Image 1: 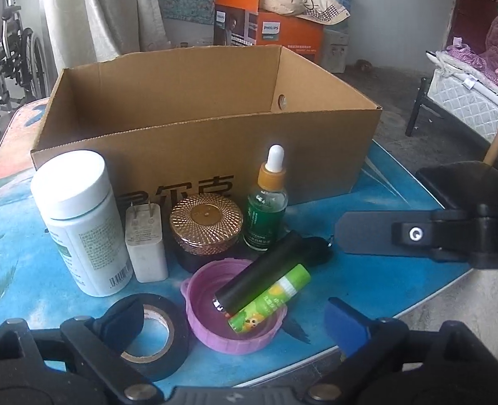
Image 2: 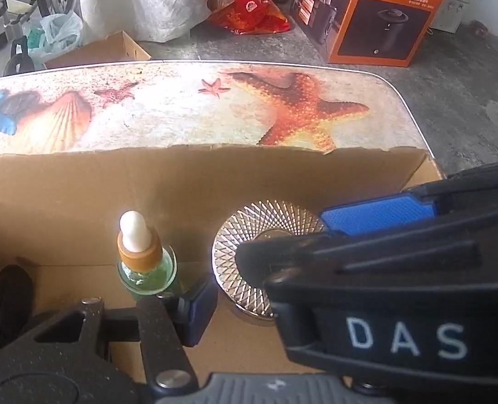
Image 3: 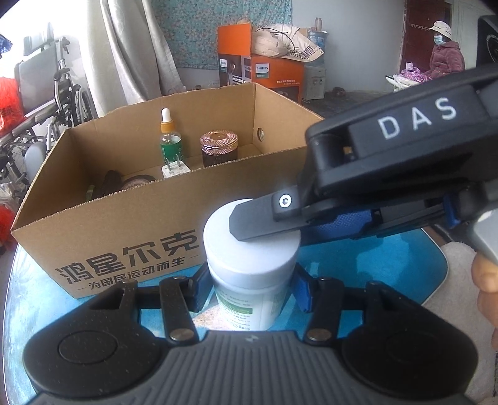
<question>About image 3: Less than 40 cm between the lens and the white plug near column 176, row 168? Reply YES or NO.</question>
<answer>YES.</answer>
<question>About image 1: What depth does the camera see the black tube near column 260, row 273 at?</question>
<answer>21.7 cm.</answer>
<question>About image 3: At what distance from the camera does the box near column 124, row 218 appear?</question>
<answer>15.3 cm.</answer>
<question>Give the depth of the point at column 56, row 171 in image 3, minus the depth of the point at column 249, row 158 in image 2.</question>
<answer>5.2 cm.</answer>
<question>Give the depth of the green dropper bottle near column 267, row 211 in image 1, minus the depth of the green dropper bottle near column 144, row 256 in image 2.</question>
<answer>9.8 cm.</answer>
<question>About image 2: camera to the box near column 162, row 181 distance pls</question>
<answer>15.9 cm.</answer>
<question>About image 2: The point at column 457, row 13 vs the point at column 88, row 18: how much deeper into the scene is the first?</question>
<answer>69.2 cm.</answer>
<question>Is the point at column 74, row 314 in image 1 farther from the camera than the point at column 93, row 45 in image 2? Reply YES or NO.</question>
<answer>NO.</answer>
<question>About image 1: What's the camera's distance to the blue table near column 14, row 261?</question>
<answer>23.7 cm.</answer>
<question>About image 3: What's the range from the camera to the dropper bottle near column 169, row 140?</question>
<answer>31.5 cm.</answer>
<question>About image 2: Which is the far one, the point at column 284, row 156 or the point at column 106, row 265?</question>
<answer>The point at column 106, row 265.</answer>
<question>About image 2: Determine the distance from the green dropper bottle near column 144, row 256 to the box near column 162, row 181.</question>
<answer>3.6 cm.</answer>
